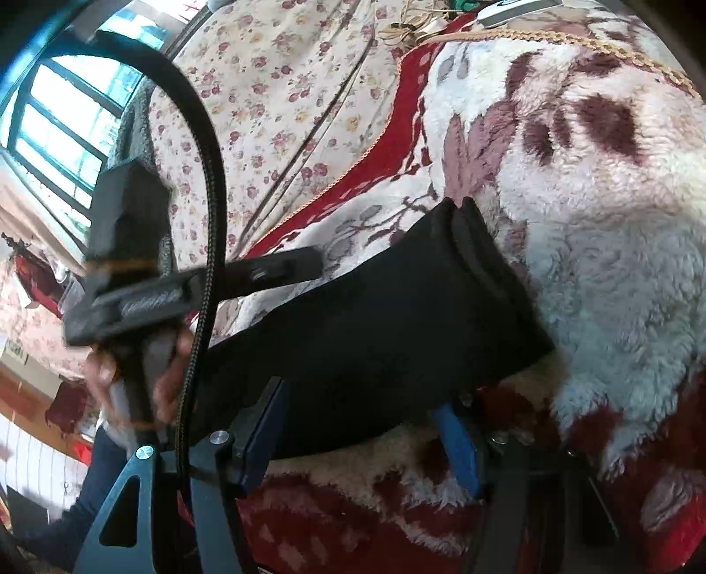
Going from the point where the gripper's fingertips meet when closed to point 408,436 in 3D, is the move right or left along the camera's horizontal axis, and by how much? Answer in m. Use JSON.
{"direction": "right", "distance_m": 0.026}

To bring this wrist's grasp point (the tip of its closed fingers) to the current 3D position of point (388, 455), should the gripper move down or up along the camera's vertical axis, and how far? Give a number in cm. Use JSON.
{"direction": "down", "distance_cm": 3.5}

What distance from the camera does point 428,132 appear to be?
0.732 feet

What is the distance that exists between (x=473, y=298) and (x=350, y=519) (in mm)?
126

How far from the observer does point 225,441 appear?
75mm

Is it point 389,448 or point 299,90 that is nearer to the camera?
point 389,448

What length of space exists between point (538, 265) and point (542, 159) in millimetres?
41

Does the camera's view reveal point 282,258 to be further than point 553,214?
Yes

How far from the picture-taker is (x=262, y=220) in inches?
19.46

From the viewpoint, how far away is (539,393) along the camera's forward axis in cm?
8.1

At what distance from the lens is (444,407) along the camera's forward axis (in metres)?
0.098

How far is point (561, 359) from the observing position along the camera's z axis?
0.243 feet

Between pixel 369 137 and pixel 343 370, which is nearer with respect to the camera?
pixel 343 370

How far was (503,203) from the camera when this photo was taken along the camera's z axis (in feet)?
0.341

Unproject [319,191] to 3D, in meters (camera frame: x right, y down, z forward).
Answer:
(-0.063, -0.218, 0.449)

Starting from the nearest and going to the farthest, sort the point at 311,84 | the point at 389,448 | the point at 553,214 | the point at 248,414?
the point at 553,214 → the point at 248,414 → the point at 389,448 → the point at 311,84

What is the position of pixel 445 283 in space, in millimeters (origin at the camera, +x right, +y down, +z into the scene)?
(40, -13, 118)

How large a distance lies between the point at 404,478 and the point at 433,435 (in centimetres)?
2.5

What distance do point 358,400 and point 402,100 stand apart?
36.3 cm

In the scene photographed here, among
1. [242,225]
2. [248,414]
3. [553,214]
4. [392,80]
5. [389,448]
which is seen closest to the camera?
[553,214]

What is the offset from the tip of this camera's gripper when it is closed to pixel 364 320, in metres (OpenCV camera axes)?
(0.004, -0.033, 0.019)

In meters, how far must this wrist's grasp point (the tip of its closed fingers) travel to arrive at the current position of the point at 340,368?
0.019

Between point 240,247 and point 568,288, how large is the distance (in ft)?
1.908

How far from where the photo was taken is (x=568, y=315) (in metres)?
0.068

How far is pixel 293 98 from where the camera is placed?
0.373 metres

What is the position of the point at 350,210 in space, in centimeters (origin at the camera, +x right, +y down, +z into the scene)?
(-0.5, -11.8, 29.9)
